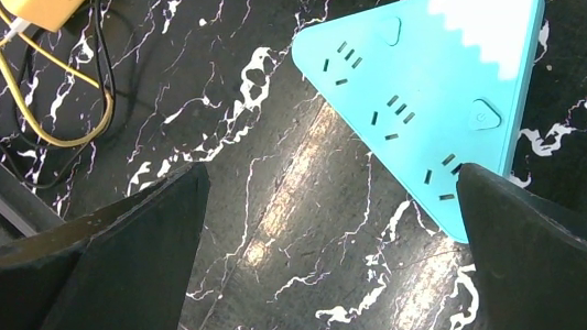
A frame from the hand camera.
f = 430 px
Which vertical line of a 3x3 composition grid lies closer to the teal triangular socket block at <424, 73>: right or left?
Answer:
Right
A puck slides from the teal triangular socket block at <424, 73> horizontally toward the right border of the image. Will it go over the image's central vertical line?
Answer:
No
